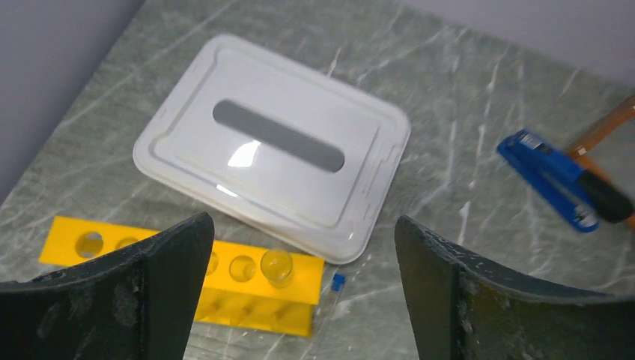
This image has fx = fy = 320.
Query: When a scanner sweeps this picture from top to bottom, does it reach the white lid earlier than the small blue cap located at (x=338, y=281)?
Result: yes
Query: With pixel x growing to the right, is the white lid's x-coordinate larger or smaller than the gripper's in the camera image?
Result: smaller
